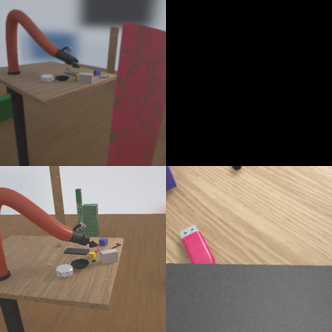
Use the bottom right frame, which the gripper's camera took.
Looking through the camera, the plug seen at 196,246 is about 0.231 m away.
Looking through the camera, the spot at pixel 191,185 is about 0.281 m away.
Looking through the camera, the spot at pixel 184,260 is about 0.236 m away.
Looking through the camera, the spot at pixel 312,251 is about 0.225 m away.
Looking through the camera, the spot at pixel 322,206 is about 0.246 m away.
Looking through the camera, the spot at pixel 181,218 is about 0.260 m away.
